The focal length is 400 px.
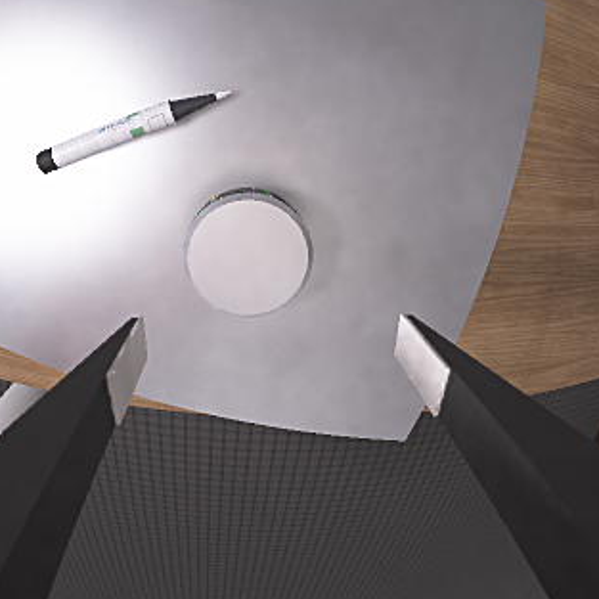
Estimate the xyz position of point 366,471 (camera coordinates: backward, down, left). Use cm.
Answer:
(-137.8, 63.7, -25.0)

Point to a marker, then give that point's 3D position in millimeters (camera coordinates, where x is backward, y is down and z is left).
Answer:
[121,131], at (-224, -106, 116)

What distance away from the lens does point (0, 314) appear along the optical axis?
279 mm

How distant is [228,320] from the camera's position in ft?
1.00

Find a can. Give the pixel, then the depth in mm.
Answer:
[247, 253], 250 mm

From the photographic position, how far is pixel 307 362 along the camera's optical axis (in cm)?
32.9

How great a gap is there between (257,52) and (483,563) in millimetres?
2771

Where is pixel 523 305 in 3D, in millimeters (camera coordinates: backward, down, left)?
(-345, 16, -213)

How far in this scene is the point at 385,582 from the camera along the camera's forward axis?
181.4cm

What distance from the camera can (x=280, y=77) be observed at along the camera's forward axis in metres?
0.24

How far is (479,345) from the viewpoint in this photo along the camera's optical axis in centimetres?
35.3

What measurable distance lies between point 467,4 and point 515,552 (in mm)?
2872

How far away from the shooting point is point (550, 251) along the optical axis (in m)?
0.33

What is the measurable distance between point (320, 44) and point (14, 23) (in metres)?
0.24

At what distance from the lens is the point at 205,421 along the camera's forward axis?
119.2 centimetres
